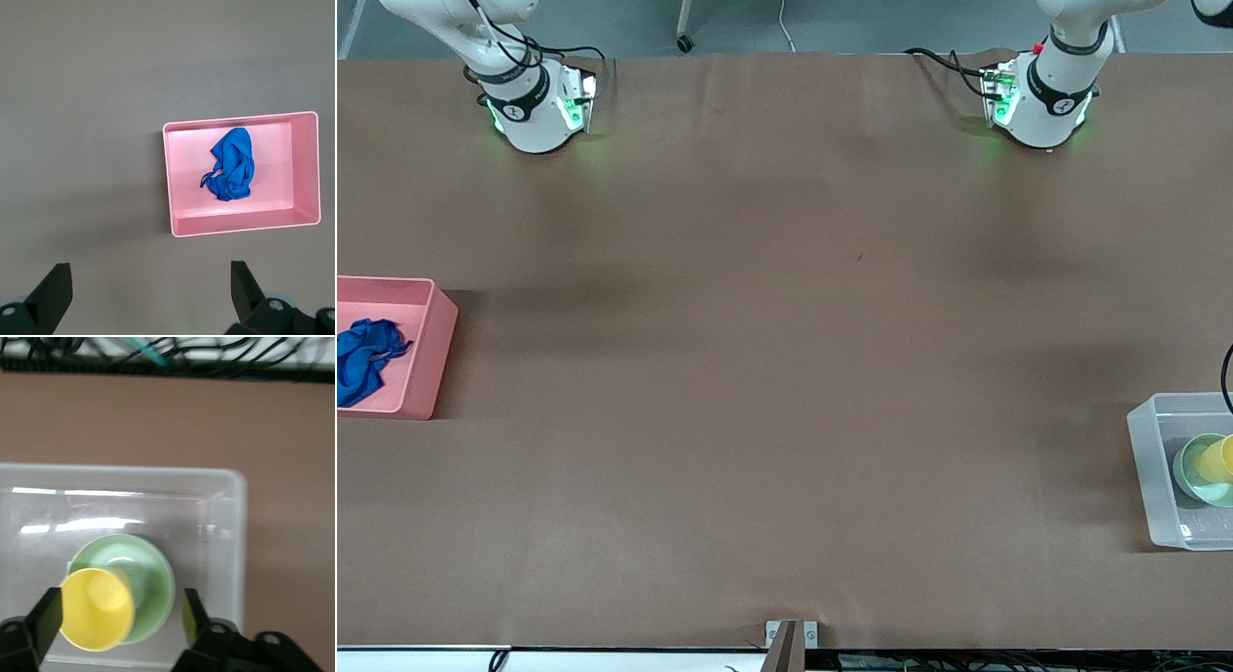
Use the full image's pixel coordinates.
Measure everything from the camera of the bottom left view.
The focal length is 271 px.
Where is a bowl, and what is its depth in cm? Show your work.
Pixel: (152, 578)
Opposite edges: (94, 540), (162, 624)
Apparent size = √((162 - 94)² + (624 - 540)²) = 108 px
True size ≈ 13.0 cm
Distance from the camera = focal length · true size / apparent size = 271 · 13.0 / 108 = 32.6 cm
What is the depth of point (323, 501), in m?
0.341
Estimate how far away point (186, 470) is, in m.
0.256
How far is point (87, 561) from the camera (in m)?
0.350
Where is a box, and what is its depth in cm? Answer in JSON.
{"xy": [81, 469], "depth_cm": 26.2}
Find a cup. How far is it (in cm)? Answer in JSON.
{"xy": [96, 617], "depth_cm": 31.3}
